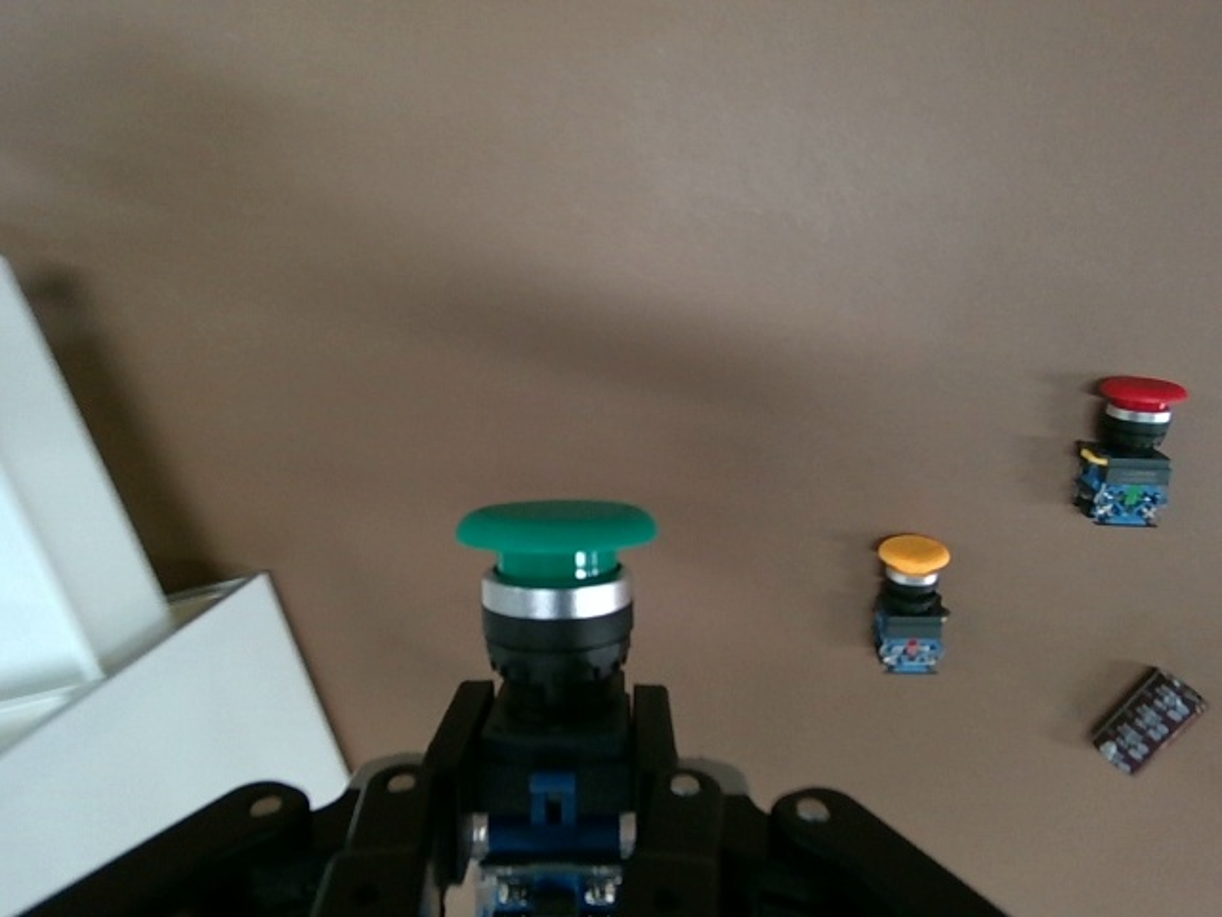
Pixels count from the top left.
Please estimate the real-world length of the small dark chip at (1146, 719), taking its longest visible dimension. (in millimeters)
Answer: 64 mm
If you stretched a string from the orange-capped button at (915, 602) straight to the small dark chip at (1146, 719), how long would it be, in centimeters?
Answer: 16.0 cm
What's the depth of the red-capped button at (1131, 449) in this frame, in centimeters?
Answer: 39.7 cm
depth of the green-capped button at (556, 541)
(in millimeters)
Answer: 159 mm
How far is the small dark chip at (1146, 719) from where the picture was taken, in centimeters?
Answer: 44.0 cm
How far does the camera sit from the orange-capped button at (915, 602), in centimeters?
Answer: 43.4 cm
